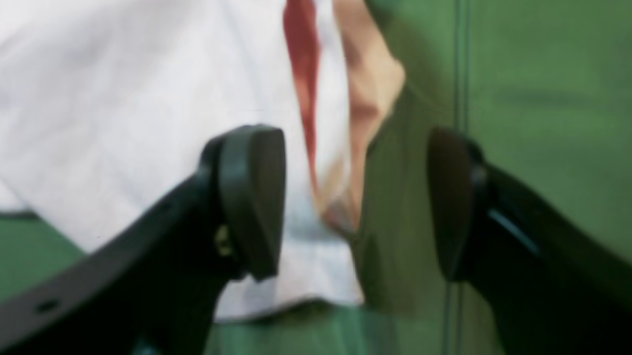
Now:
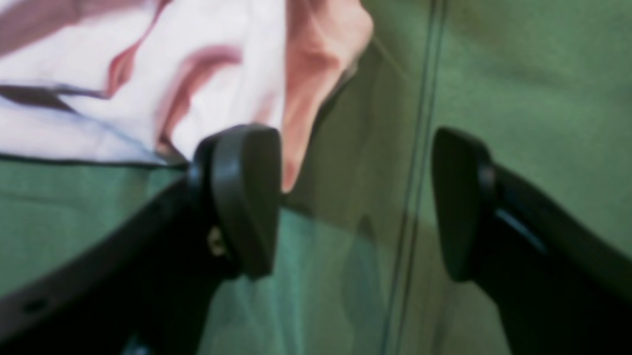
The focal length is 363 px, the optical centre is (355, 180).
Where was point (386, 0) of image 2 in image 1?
[414, 47]
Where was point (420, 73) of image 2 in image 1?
[451, 106]
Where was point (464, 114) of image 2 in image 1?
[496, 139]
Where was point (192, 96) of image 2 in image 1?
hidden
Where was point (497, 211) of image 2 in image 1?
on the gripper
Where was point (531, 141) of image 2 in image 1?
[561, 157]
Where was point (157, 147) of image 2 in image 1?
hidden
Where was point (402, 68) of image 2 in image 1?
[434, 104]
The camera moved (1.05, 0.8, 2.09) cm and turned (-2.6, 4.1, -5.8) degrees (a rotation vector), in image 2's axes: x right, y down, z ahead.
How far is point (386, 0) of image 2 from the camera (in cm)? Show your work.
Match in image 1: (414, 47)
Lens distortion: small
Corrected for the turn = (414, 47) rotated by (2.6, -4.1, 5.8) degrees = (402, 35)
Shift in y = 35 - 0 = 35 px
Pixels from centre = 35 - 180 = -145 px
Depth = (focal length * move down - pixels from centre * move ahead) / shift = (363 * 0.8 - (-145) * 2.09) / 35 = (290.4 - (-303.05)) / 35 = 593.45 / 35 = 17.0 cm
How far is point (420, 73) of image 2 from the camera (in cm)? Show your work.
Match in image 1: (451, 106)
Lens distortion: small
Corrected for the turn = (451, 106) rotated by (2.6, -4.1, 5.8) degrees = (432, 99)
Shift in y = 99 - 73 = 26 px
Pixels from centre = 99 - 180 = -81 px
Depth = (focal length * move down - pixels from centre * move ahead) / shift = (363 * 0.8 - (-81) * 2.09) / 26 = (290.4 - (-169.29)) / 26 = 459.69 / 26 = 17.7 cm
